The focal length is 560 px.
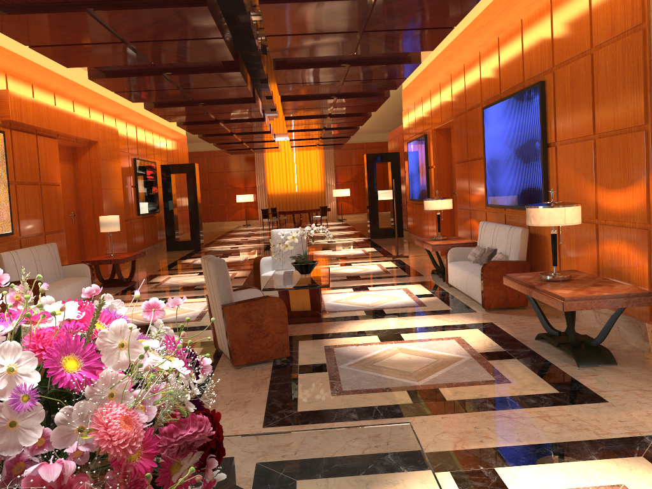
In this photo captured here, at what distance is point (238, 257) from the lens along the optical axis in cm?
1367

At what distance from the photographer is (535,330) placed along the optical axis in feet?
18.4

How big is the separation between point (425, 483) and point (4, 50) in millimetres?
8882

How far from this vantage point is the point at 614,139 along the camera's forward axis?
4.96 meters

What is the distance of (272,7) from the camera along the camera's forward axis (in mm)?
5417

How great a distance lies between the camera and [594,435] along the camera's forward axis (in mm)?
3280

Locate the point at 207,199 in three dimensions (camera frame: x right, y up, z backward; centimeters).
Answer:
(-581, 110, -2774)

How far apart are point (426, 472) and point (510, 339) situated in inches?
164

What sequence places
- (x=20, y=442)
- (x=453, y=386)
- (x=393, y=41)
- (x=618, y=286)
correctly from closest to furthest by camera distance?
1. (x=20, y=442)
2. (x=453, y=386)
3. (x=618, y=286)
4. (x=393, y=41)

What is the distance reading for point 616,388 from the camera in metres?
3.98

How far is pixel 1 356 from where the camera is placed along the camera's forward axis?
80 cm

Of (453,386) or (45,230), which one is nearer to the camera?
(453,386)

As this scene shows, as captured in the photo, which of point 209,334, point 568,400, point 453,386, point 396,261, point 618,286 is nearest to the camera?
point 568,400

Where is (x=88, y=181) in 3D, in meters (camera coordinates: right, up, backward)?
(-4.75, 0.80, -11.30)

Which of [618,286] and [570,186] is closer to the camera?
[618,286]

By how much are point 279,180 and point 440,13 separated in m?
22.1

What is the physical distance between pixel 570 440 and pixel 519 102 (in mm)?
4643

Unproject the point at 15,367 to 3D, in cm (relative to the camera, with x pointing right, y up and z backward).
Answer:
(-44, -21, -80)

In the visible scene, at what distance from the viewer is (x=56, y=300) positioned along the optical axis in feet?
24.7

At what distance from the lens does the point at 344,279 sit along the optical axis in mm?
9407

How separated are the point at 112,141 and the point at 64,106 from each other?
2.07 meters

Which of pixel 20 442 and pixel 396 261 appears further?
pixel 396 261

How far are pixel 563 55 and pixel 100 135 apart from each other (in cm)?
898
